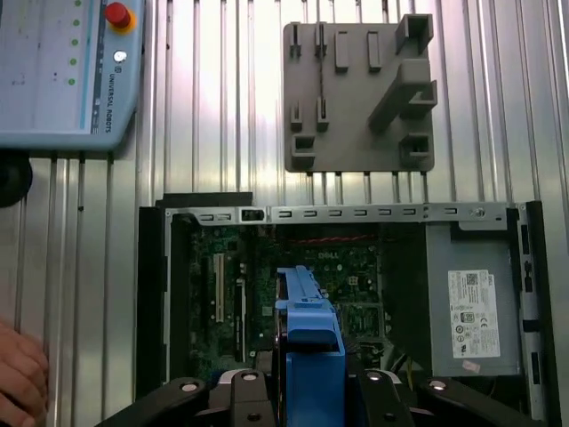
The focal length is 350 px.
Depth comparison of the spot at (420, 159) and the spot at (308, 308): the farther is the spot at (420, 159).
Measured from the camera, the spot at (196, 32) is 51.4 centimeters away.
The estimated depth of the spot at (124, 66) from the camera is 46.5 centimeters.
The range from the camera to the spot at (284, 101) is 49.8 centimeters.
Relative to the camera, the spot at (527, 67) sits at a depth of 51.2 centimeters.
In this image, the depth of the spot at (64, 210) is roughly 48.7 centimeters.
